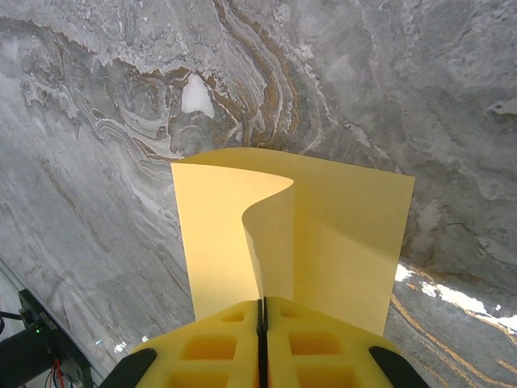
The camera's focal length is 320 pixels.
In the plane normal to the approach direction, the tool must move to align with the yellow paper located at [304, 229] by 16 millimetres right and 9 millimetres up.
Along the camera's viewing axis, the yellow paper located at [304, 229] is 118 millimetres out.
